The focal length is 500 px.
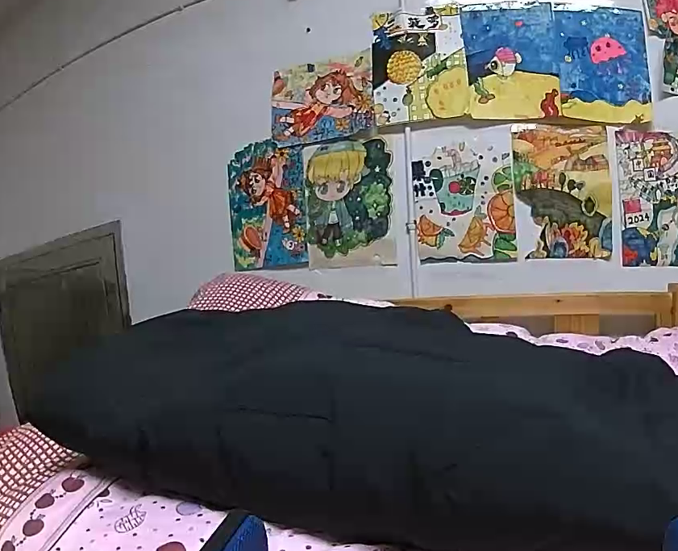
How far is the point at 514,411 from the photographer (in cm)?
22.4

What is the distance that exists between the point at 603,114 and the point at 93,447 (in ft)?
4.044

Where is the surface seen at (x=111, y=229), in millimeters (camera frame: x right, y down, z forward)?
(-798, -189, 1600)

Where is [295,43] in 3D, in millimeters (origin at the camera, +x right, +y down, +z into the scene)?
(-159, -671, 1330)

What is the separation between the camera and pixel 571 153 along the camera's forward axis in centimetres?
110.9

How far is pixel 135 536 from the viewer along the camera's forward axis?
0.258 m

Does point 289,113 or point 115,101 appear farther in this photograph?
point 115,101

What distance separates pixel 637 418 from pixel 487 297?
0.952 meters

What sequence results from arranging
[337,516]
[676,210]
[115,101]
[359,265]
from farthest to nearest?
[115,101] > [359,265] > [676,210] > [337,516]

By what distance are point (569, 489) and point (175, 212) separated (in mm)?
1495

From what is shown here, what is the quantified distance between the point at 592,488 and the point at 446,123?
114.4 cm

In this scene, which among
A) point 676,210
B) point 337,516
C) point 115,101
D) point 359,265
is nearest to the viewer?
point 337,516

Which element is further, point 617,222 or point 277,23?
point 277,23

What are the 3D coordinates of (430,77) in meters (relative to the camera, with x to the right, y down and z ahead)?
(0.209, -0.524, 1.211)

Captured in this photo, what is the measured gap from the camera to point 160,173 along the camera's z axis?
151.7 cm

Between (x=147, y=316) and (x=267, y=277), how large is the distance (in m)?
0.498

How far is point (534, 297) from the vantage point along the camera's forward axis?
1119 millimetres

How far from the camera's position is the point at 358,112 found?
1286 millimetres

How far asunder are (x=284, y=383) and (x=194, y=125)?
1370mm

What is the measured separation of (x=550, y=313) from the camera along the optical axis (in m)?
1.102

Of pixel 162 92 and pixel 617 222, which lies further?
pixel 162 92

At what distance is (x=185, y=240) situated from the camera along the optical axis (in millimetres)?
1510

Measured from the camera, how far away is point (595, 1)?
104.3cm
